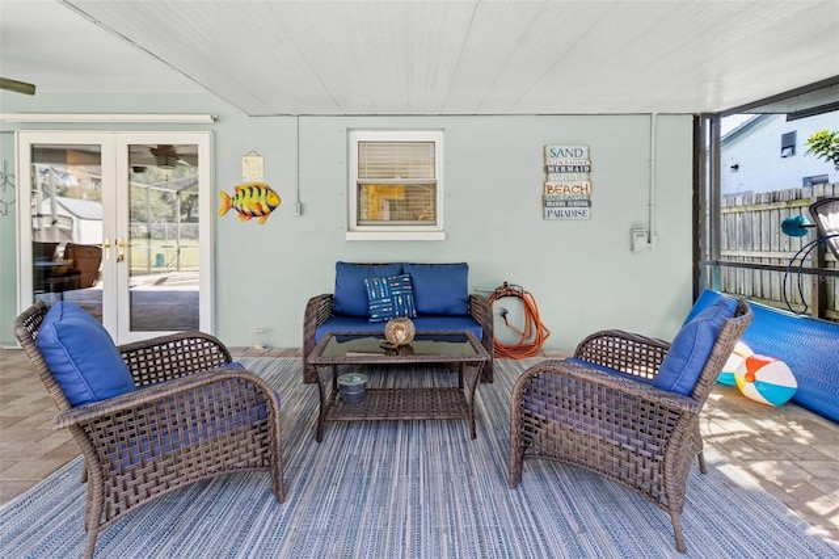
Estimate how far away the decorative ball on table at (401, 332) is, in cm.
275.1
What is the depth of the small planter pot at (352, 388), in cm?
266.8
